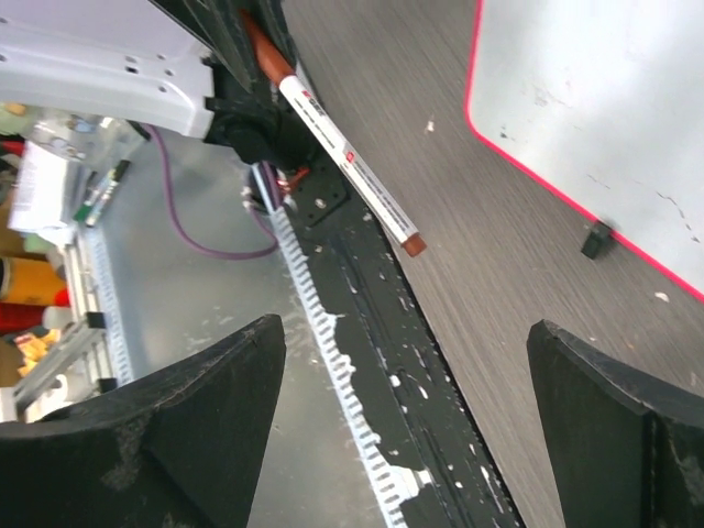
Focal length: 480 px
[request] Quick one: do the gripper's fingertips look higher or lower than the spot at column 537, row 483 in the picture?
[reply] higher
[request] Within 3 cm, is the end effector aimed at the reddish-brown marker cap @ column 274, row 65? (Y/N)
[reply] N
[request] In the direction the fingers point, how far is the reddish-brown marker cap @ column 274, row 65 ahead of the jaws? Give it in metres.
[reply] 0.126
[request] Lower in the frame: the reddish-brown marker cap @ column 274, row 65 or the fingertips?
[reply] the fingertips
